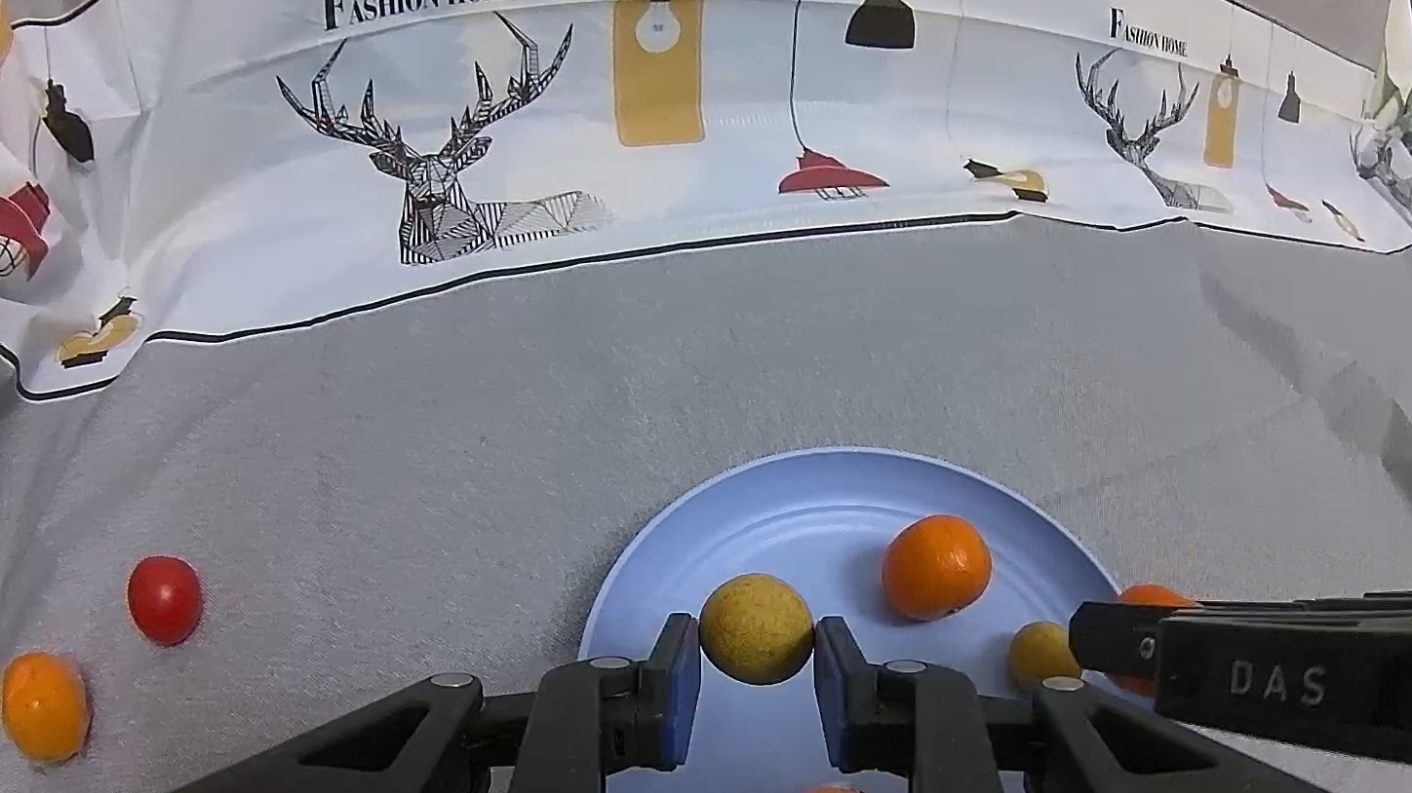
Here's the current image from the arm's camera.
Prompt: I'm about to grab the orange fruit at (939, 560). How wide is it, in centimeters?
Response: 3.9 centimeters

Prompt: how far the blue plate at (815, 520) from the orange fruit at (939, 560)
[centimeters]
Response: About 5.5 centimeters.

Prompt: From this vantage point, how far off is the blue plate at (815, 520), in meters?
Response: Roughly 0.278 meters from the viewpoint.

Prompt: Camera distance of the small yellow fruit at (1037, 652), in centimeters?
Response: 23.8 centimeters, roughly.

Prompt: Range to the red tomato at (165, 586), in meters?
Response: Approximately 0.191 meters.

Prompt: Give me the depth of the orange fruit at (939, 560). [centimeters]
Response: Somewhere near 24.2 centimeters.

